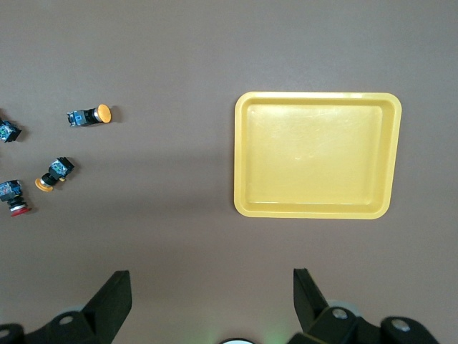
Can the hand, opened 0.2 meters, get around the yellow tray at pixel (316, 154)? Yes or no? No.
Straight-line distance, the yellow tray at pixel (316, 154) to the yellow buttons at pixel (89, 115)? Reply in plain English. Around 0.485 meters, point to point.
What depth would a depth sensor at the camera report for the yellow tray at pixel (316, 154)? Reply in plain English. Depth: 0.599 meters.
